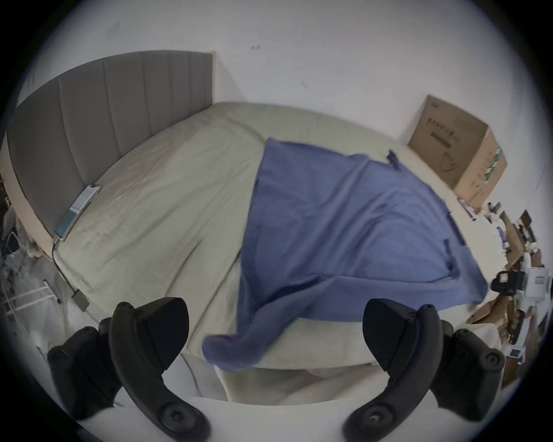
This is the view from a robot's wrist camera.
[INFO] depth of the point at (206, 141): 400 mm
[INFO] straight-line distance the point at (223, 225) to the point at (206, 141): 319 mm
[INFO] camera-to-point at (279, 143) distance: 405 mm
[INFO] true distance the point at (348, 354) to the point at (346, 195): 264 mm
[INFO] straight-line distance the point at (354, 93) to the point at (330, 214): 1070 mm
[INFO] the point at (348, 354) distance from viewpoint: 130 mm
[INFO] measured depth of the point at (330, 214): 258 mm
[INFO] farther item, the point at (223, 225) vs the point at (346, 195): the point at (346, 195)
